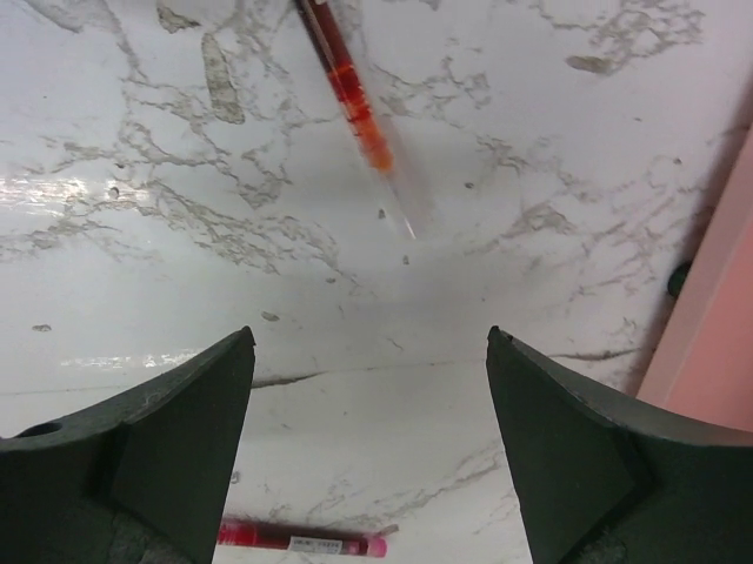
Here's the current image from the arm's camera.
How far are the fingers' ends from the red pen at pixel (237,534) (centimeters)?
Looks like 13.9 cm.

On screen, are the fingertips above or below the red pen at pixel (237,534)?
The fingertips appear above the red pen at pixel (237,534) in the photo.

